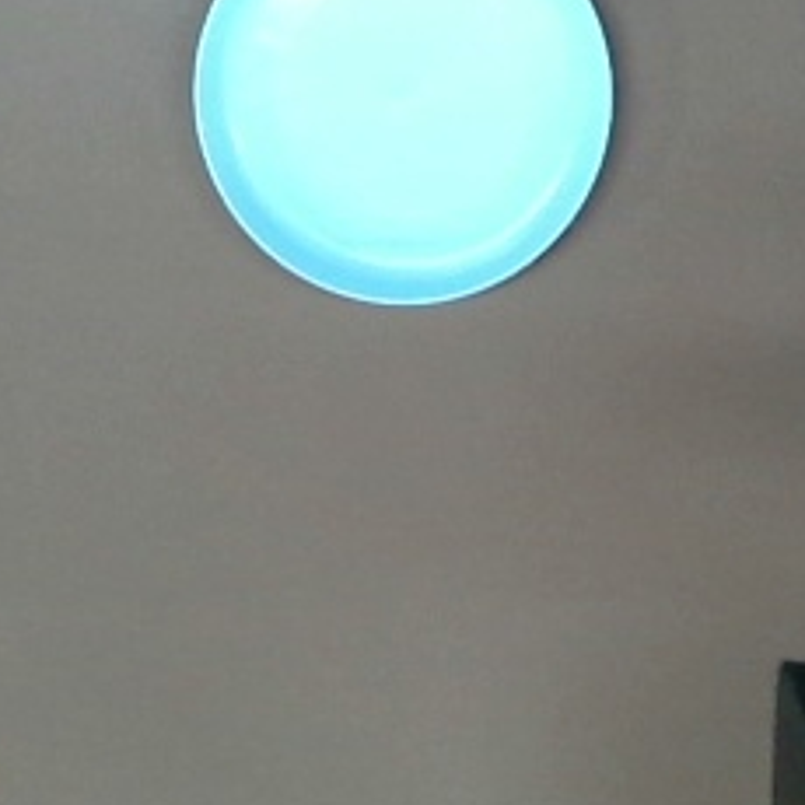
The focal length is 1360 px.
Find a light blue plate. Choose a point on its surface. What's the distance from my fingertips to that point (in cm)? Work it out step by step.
Where the fingertips would meet: at (374, 738), depth ≈ 16.4 cm
Light blue plate: at (404, 61), depth ≈ 60.7 cm
Forward = object depth - fingertip depth = 60.7 - 16.4 = 44.3 cm
Right of the fingertips ≈ -1.4 cm
Down from the fingertips ≈ -13.5 cm
Straight-line distance = √(forward² + right² + down²) = √(44.3² + (-1.4)² + (-13.5)²) = 46.3 cm
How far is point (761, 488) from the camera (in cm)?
62.8
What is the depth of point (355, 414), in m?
0.641
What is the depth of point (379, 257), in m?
0.623
